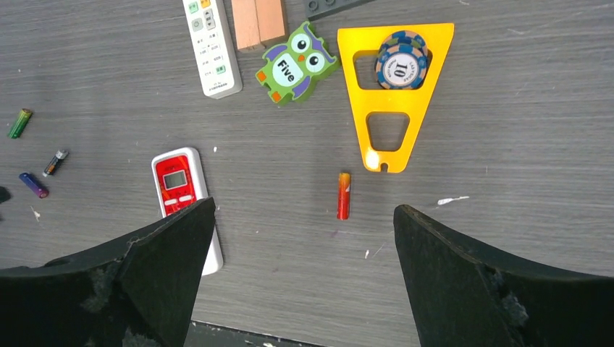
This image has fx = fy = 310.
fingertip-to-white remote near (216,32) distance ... 237 mm
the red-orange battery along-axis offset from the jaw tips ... 98 mm
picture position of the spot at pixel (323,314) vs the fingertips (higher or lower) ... Lower
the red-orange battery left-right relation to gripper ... Right
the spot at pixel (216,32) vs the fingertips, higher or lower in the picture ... Higher
